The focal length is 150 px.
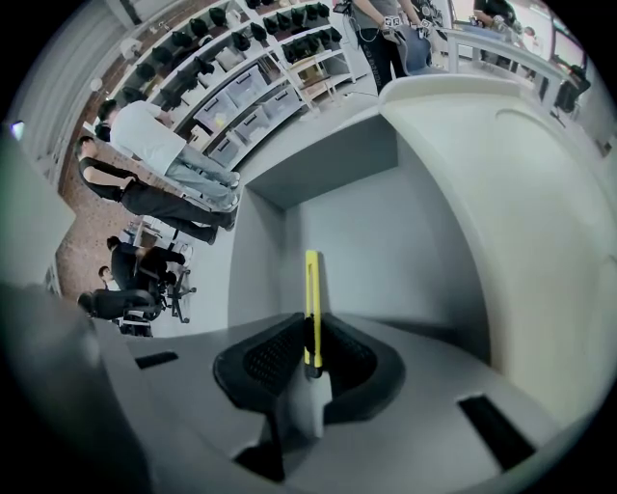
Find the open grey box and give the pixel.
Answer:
(357, 233)

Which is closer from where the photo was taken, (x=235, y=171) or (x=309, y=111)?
(x=309, y=111)

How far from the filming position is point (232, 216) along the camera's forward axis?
4.408 ft

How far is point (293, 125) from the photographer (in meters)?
1.637

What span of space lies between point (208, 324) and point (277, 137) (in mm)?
2376

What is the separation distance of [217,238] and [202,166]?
783mm

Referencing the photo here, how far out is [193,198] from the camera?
63.66 inches

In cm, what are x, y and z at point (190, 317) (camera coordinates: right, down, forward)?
(-144.2, 85.5, 130.1)

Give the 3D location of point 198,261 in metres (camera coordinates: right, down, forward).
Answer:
(-1.427, 0.208, 1.523)

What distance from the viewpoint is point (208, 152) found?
54.15 inches

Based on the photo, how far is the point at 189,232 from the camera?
4.114 feet

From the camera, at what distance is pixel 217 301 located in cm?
117.7

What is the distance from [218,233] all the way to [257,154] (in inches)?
46.00

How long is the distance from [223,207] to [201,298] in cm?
106.7

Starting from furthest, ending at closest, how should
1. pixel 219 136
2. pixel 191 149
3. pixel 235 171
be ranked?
pixel 235 171, pixel 219 136, pixel 191 149

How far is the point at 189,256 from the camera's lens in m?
1.647

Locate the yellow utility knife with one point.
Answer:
[312, 304]

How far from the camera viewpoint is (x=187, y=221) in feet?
3.994

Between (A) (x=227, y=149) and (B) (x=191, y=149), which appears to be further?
(A) (x=227, y=149)
